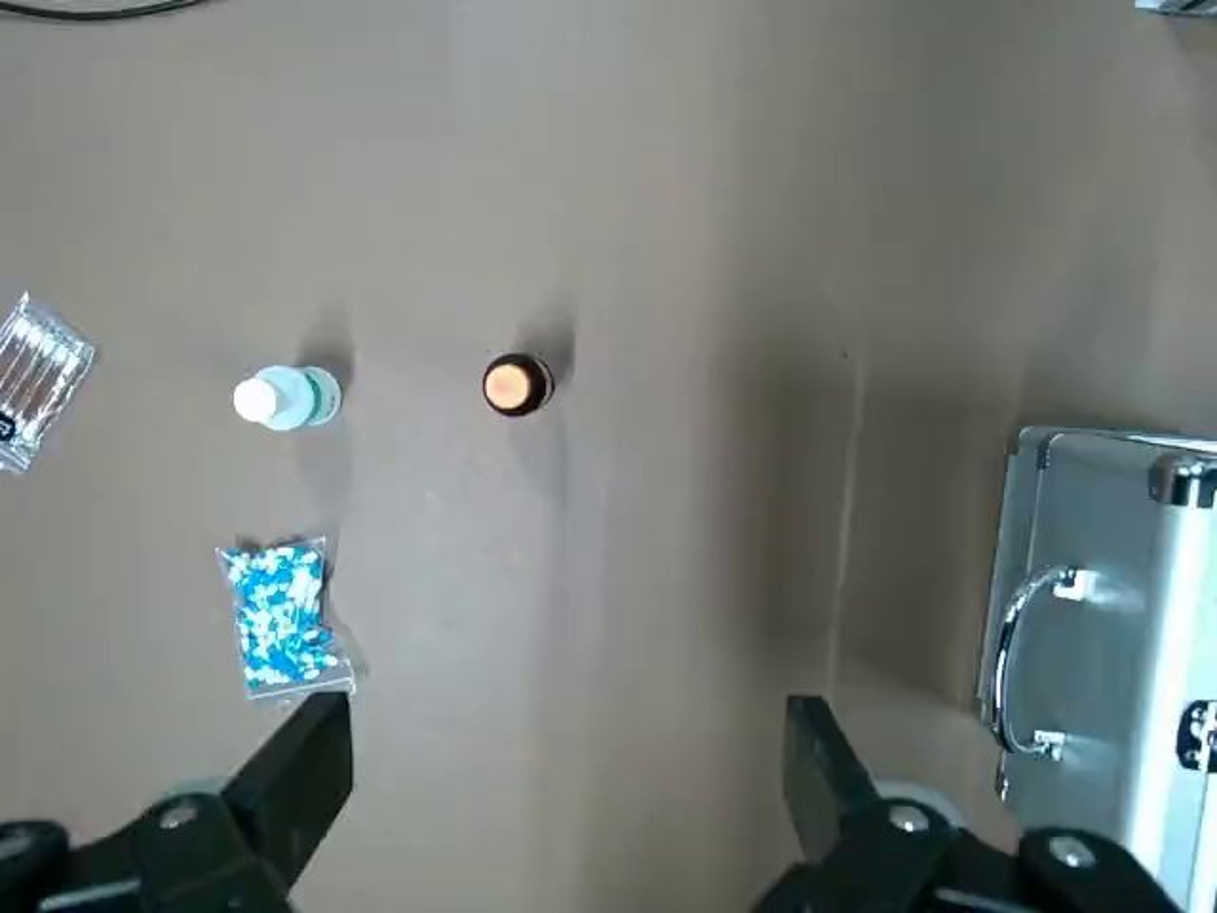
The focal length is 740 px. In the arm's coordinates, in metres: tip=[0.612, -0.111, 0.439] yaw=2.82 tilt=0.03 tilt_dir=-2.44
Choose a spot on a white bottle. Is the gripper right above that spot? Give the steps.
White bottle: pixel (286, 398)
Spot straight below the gripper: (601, 475)
Gap right in the image ≈ -0.216 m
Gap up in the image ≈ 0.065 m
Image right, in the arm's axes = (cos(yaw), sin(yaw)) = (cos(2.82), sin(2.82)) = (-0.949, 0.316)
Image up, in the arm's axes = (-sin(yaw), cos(yaw)) = (-0.316, -0.949)
Move = gap right × image right + gap up × image up = -0.216 × (-0.949, 0.316) + 0.065 × (-0.316, -0.949) = (0.184, -0.130) m
Target = tip + move = (0.612, -0.111) + (0.184, -0.130) = (0.796, -0.241) m
Length of the move = √(0.184² + (-0.130)²) = 0.225 m
Lined up (within 0.02 m)? 0.225 ≥ 0.02, so no
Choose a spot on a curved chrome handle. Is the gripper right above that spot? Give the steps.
Curved chrome handle: pixel (1046, 742)
Spot straight below the gripper: (601, 475)
Gap right in the image ≈ 0.255 m
Gap up in the image ≈ -0.134 m
Image right, in the arm's axes = (cos(yaw), sin(yaw)) = (cos(2.82), sin(2.82)) = (-0.949, 0.316)
Image up, in the arm's axes = (-sin(yaw), cos(yaw)) = (-0.316, -0.949)
Move = gap right × image right + gap up × image up = 0.255 × (-0.949, 0.316) + (-0.134) × (-0.316, -0.949) = (-0.200, 0.208) m
Target = tip + move = (0.612, -0.111) + (-0.200, 0.208) = (0.412, 0.097) m
Length of the move = √((-0.200)² + 0.208²) = 0.289 m
Lined up (within 0.02 m)? 0.289 ≥ 0.02, so no
